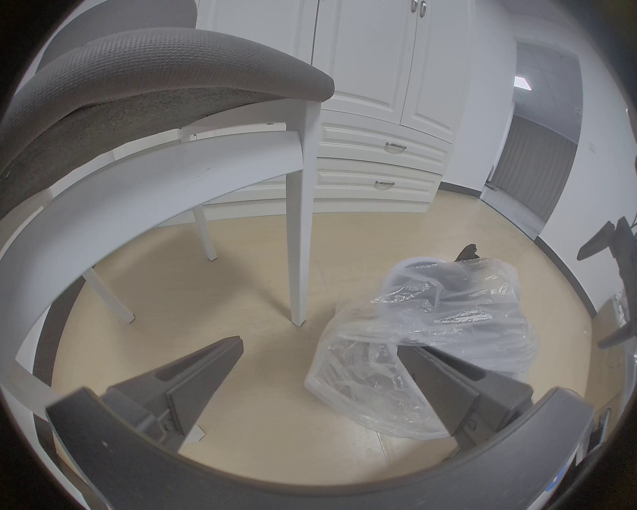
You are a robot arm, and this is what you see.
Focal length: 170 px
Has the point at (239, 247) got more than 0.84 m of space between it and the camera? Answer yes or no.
No

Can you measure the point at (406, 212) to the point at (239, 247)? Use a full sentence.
The straight-line distance between the point at (406, 212) and the point at (239, 247) is 0.905 m.

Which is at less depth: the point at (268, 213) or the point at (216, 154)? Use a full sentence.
Looking at the point at (268, 213) and the point at (216, 154), the camera sits closer to the point at (216, 154).

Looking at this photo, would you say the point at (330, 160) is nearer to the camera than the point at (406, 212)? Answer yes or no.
Yes

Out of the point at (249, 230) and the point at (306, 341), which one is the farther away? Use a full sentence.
For the point at (249, 230) versus the point at (306, 341), the deeper object is the point at (249, 230).

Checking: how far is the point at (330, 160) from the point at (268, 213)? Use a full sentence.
The real-world distance between the point at (330, 160) and the point at (268, 213) is approximately 0.355 m.

